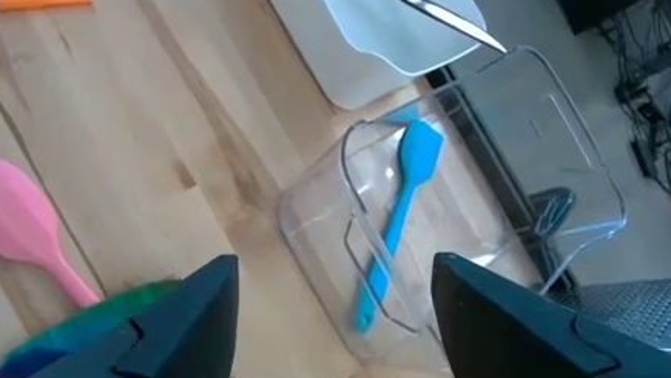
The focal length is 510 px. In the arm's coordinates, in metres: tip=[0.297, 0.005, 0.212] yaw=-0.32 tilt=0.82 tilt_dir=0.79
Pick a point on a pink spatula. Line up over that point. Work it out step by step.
Pink spatula: pixel (2, 204)
Spot straight below the gripper: (154, 344)
Offset right in the picture ≈ -0.093 m
Offset up in the picture ≈ 0.071 m
Picture right, in the arm's axes = (cos(yaw), sin(yaw)) = (cos(-0.32), sin(-0.32)) = (0.949, -0.315)
Picture up, in the arm's axes = (-sin(yaw), cos(yaw)) = (0.315, 0.949)
Move = offset right * picture right + offset up * picture up = -0.093 * (0.949, -0.315) + 0.071 * (0.315, 0.949) = (-0.066, 0.097) m
Target = tip + move = (0.297, 0.005) + (-0.066, 0.097) = (0.231, 0.102) m
Distance to move = sqrt((-0.066)^2 + 0.097^2) = 0.117 m
Lined up already (within 0.02 m)? 0.117 >= 0.02, so no
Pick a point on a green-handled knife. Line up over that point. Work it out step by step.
Green-handled knife: pixel (472, 28)
Spot straight below the gripper: (154, 344)
Offset right in the picture ≈ 0.226 m
Offset up in the picture ≈ 0.259 m
Picture right, in the arm's axes = (cos(yaw), sin(yaw)) = (cos(-0.32), sin(-0.32)) = (0.949, -0.315)
Picture up, in the arm's axes = (-sin(yaw), cos(yaw)) = (0.315, 0.949)
Move = offset right * picture right + offset up * picture up = 0.226 * (0.949, -0.315) + 0.259 * (0.315, 0.949) = (0.296, 0.175) m
Target = tip + move = (0.297, 0.005) + (0.296, 0.175) = (0.593, 0.180) m
Distance to move = sqrt(0.296^2 + 0.175^2) = 0.344 m
Lined up already (within 0.02 m)? 0.344 >= 0.02, so no
